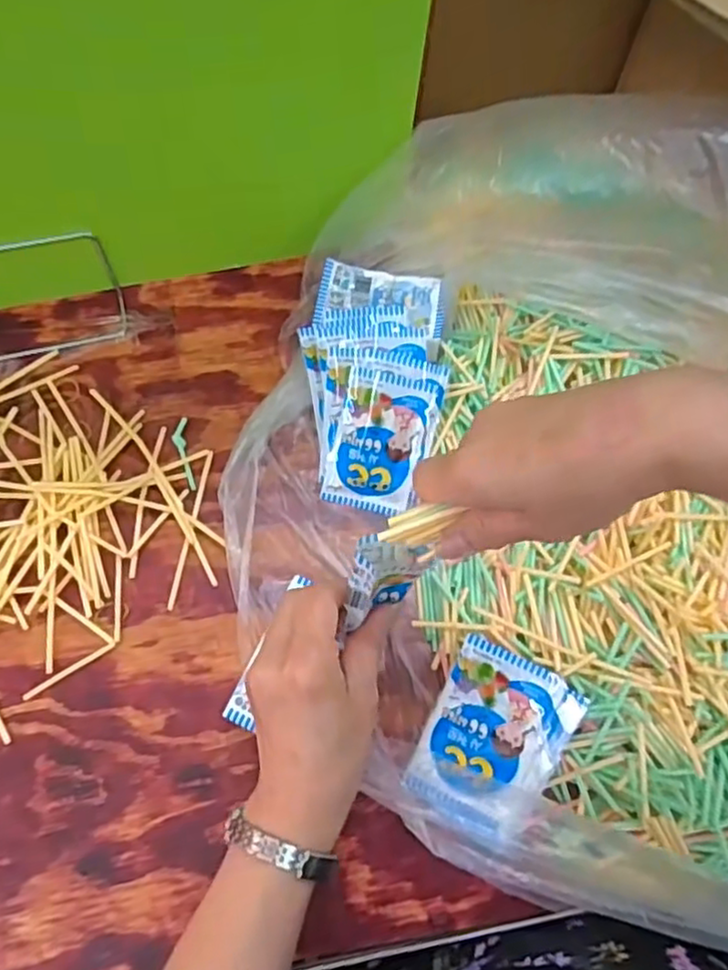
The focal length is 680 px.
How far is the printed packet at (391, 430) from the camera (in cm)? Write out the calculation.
Edge pixels: (403, 364), (363, 510)
Actual size ≈ 11.5 cm
Size in the image = √((403 − 363)² + (510 − 364)²) = 151 px
Depth = focal length × actual size / size in the image = 680 × 11.5 / 151 = 51.8 cm
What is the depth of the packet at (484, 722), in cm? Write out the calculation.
Edge pixels: (532, 661), (451, 822)
Actual size ≈ 11.7 cm
Size in the image = √((532 − 451)² + (822 − 661)²) = 180 px
Depth = focal length × actual size / size in the image = 680 × 11.7 / 180 = 44.2 cm
